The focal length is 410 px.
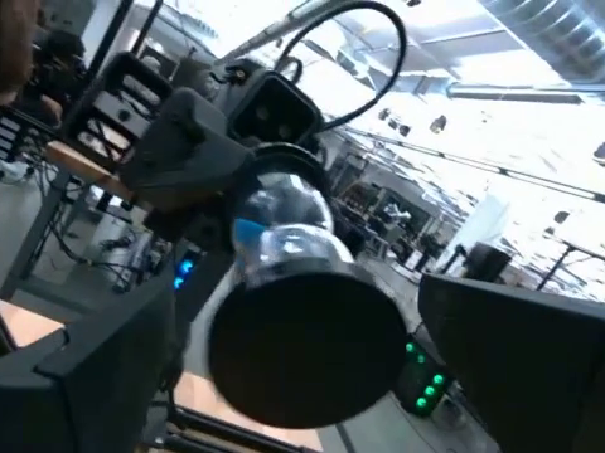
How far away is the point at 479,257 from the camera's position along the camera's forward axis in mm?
4336

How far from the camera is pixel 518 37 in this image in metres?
2.855

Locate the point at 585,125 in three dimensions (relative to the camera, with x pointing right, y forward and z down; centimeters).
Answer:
(272.6, 421.7, -98.3)

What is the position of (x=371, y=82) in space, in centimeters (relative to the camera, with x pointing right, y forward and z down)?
(84.1, 519.4, -179.9)

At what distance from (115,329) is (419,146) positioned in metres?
5.338

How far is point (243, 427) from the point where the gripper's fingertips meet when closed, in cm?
67.4

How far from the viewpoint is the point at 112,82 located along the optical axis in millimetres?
203

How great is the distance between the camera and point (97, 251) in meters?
2.361

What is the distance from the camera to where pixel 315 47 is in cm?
501.6

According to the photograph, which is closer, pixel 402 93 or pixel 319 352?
pixel 319 352

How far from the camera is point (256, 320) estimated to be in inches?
3.44

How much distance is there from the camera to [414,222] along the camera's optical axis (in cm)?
504.9

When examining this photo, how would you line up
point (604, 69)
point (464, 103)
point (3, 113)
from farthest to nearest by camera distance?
point (464, 103), point (604, 69), point (3, 113)

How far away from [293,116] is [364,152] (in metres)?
5.192

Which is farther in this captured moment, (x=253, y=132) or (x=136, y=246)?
(x=136, y=246)

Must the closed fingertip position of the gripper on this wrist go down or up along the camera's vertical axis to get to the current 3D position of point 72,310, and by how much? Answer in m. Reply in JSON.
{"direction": "down", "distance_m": 0.367}

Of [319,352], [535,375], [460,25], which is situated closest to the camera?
[535,375]

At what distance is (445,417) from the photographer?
367.4cm

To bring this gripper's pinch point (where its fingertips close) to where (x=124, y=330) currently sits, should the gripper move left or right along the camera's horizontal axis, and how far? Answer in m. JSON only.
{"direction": "left", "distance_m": 0.034}

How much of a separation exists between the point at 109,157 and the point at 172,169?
0.041 meters

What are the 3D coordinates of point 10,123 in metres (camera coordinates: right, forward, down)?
(-1.187, 1.546, -0.418)

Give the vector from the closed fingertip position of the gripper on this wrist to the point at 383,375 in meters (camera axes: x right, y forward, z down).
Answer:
(0.019, -0.011, 0.017)

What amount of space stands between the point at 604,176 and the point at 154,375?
16.393 ft

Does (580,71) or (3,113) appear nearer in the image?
(3,113)

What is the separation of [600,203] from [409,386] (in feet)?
8.156

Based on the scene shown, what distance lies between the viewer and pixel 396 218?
201.00 inches

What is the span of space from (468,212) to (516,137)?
934mm
